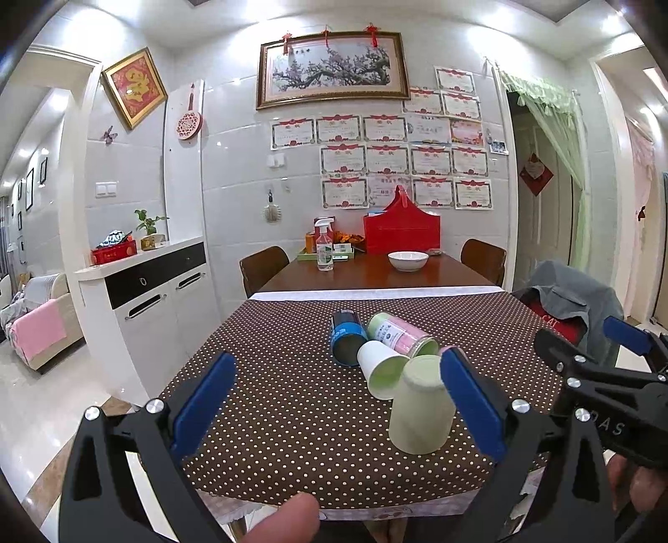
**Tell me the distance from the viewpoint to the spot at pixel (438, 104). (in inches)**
50.0 in

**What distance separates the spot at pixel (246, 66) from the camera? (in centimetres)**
120.3 cm

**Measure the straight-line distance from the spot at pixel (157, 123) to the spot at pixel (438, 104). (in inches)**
76.5 in

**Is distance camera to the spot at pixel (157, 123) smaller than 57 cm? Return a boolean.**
False

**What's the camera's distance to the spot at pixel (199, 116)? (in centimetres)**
131.1 cm

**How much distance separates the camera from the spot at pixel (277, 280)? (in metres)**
0.989 m

